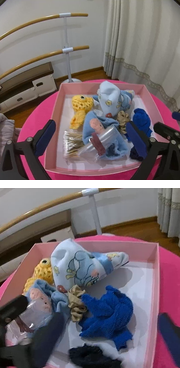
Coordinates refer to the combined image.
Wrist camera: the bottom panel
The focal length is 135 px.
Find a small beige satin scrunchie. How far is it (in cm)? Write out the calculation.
Position in the image: (77, 303)
Opposite edges: (75, 285), (79, 321)
Span in the image = √((79 - 75)² + (321 - 285)²) = 36 px
Actual span ≈ 5.3 cm
Depth = focal length · actual span / span in the image = 135 · 5.3 / 36 = 19.9 cm
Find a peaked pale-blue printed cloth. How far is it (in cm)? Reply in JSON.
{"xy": [79, 266], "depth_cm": 19.3}
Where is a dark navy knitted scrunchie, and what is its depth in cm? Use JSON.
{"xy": [96, 362], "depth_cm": 13.8}
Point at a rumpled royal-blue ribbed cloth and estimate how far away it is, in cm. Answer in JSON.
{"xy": [109, 314], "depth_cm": 16.0}
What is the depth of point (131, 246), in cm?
23.7
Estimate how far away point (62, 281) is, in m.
0.199
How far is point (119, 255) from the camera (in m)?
0.216
